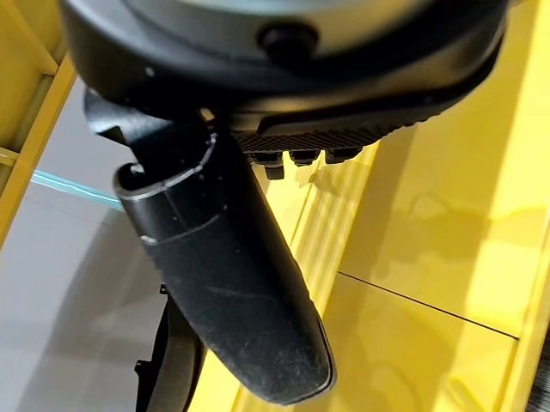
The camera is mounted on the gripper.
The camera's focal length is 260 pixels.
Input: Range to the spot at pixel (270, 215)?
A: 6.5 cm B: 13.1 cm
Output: A
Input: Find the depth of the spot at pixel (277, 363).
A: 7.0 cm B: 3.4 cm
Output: A
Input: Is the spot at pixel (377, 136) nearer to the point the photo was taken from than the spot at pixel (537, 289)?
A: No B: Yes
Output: B
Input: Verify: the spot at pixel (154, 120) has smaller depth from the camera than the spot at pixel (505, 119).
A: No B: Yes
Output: B
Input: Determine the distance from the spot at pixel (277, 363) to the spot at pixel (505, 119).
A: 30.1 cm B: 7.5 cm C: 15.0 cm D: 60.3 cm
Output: D
